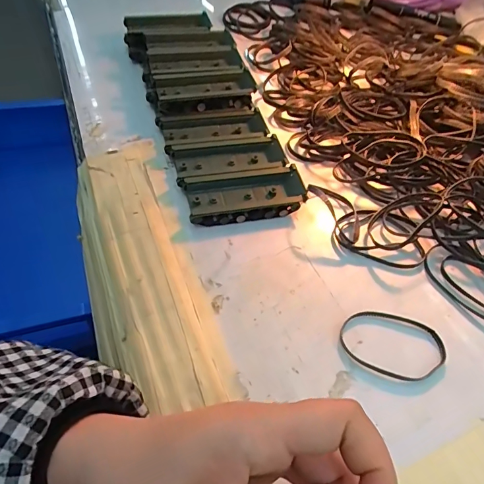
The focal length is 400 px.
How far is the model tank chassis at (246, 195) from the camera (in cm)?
34.0
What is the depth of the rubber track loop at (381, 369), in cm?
27.4
